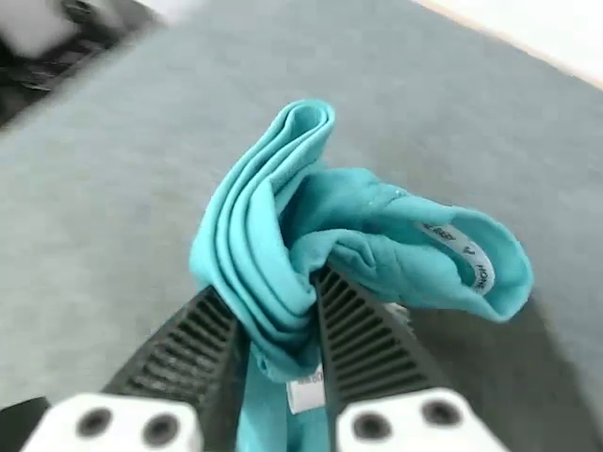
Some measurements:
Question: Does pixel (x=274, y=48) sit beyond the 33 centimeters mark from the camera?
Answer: yes

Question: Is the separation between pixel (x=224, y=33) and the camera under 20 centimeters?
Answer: no

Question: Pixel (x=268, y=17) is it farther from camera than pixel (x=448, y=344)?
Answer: yes

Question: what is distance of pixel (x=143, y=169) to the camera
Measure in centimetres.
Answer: ~39.9 centimeters

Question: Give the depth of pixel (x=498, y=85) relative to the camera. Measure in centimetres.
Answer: ~38.1 centimeters

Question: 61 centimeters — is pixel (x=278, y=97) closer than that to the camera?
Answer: yes

